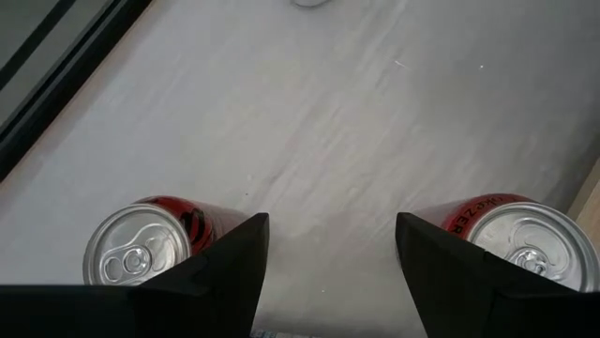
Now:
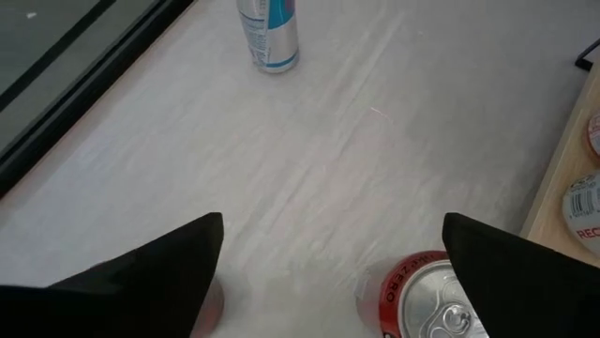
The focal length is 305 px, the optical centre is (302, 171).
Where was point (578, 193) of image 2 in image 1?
out of view
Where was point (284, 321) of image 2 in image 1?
[318, 267]
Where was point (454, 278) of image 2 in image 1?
[532, 222]
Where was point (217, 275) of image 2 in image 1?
[247, 220]
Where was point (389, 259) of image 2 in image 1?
[430, 209]
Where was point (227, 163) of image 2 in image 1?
[258, 105]
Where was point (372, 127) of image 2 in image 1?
[417, 67]
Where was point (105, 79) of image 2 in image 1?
[125, 12]
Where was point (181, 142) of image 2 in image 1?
[209, 82]
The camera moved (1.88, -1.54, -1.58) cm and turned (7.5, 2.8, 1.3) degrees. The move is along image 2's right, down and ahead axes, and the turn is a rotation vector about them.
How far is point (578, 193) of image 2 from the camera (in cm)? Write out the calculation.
In image 1: out of view, so can't triangulate
Depth ≈ 21.1 cm
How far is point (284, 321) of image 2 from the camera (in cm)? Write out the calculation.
In image 1: (318, 267)
Lens distortion: small
With the camera's turn undone = (318, 267) rotated by (-7.5, -2.8, -1.3) degrees = (306, 313)
Parallax in x = 306 − 284 = 22 px
Pixels from centre = 306 − 302 = 4 px
Depth = (focal length × move right − pixels from centre × move ahead) / parallax = (305 × 1.88 − 4 × (-1.58)) / 22 = (573.4 − (-6.32)) / 22 = 579.72 / 22 = 26.4 cm
